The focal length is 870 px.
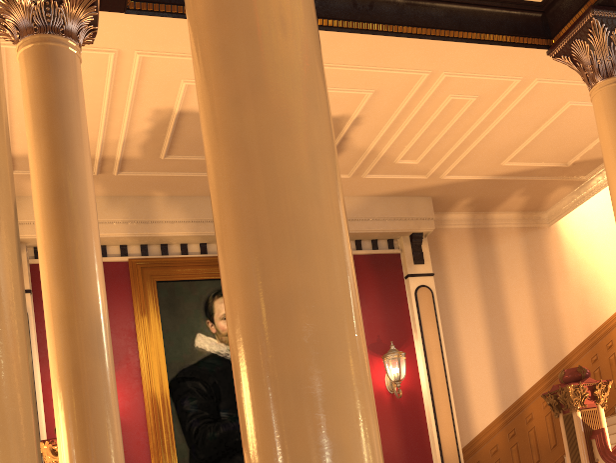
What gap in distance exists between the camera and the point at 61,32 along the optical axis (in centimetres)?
584

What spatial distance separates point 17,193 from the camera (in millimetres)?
10018

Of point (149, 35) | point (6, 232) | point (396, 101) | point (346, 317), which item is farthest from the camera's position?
point (396, 101)

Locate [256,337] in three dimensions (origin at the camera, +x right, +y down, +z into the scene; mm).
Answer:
(-126, 258, 2151)

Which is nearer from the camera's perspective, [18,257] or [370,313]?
[18,257]

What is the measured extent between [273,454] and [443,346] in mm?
9371

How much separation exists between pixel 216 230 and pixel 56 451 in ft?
13.9

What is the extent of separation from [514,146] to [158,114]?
13.6ft

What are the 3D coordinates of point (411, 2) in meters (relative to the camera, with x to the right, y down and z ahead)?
(0.80, -1.75, 7.20)

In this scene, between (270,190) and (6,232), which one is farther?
(270,190)

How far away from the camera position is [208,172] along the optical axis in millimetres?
2404

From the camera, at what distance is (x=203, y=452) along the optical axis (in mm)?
9929

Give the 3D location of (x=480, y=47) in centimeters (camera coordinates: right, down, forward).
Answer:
(157, -166, 829)

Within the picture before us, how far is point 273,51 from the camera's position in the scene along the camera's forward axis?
2379 millimetres

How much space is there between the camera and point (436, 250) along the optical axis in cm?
1207

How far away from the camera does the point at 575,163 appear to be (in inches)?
439

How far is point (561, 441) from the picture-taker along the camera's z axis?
1154 centimetres

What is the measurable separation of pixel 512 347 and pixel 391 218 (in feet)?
8.38

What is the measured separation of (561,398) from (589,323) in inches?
208

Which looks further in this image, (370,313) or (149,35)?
(370,313)

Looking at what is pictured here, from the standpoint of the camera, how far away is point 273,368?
211 cm

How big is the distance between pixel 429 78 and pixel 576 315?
5.27 metres

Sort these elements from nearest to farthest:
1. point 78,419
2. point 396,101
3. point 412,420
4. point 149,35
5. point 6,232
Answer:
1. point 6,232
2. point 78,419
3. point 149,35
4. point 396,101
5. point 412,420
